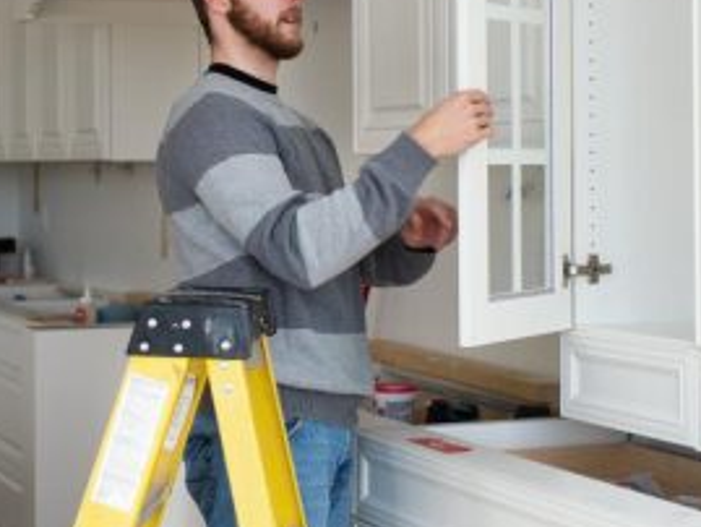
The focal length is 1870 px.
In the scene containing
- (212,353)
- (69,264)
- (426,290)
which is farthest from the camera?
(69,264)

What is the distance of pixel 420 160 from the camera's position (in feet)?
9.10

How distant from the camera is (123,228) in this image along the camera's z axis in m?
6.93

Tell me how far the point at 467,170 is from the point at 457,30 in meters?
0.23

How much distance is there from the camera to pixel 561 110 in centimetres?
329

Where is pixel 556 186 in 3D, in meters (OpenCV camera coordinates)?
(0.36, -0.13, 3.28)

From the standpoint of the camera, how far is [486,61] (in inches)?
120

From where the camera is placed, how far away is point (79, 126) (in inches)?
259

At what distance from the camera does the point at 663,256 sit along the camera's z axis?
343 cm

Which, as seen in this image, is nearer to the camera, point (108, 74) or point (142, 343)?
point (142, 343)

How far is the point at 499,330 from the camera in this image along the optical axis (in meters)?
3.12

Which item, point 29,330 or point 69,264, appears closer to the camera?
point 29,330

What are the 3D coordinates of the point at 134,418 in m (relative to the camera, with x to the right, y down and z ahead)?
(-0.31, 0.22, 2.68)

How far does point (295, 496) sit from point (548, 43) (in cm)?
96

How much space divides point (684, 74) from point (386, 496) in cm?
93

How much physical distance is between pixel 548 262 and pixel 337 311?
0.45 m

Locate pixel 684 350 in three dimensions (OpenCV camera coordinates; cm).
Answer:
(53, 14, 305)

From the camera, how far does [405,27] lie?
373 cm

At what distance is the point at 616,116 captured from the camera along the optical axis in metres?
3.40

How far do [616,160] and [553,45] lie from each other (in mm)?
258

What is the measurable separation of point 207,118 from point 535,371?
131 cm

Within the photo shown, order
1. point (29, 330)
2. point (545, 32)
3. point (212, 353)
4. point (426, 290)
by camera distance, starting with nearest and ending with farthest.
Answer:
point (212, 353)
point (545, 32)
point (426, 290)
point (29, 330)
